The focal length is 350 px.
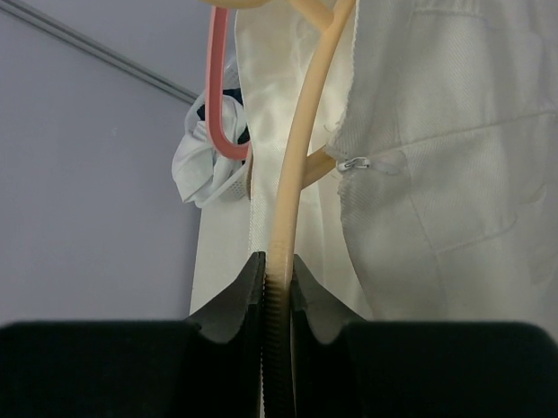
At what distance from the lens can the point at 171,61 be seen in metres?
0.951

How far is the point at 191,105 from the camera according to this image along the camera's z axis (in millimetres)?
1112

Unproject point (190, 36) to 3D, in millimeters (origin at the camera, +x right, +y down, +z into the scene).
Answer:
(-215, -422, 860)

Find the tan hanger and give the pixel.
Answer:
[295, 167]

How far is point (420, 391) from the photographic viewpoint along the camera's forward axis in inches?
1.17

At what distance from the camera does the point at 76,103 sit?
0.859 metres

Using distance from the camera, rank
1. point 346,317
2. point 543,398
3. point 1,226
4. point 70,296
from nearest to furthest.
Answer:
point 543,398 < point 346,317 < point 1,226 < point 70,296

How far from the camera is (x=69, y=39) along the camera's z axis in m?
0.854

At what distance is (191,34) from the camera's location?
85.3 cm

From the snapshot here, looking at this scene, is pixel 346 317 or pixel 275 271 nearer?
pixel 346 317

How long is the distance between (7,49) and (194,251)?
0.645m

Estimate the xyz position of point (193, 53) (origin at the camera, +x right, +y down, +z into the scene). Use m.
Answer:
(-0.223, -0.406, 0.920)

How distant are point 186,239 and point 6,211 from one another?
0.430 m

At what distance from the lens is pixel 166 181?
1.006 m

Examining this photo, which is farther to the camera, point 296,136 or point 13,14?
point 13,14

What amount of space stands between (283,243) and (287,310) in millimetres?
21

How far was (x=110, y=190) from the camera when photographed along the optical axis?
887mm

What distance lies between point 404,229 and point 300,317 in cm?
10.2
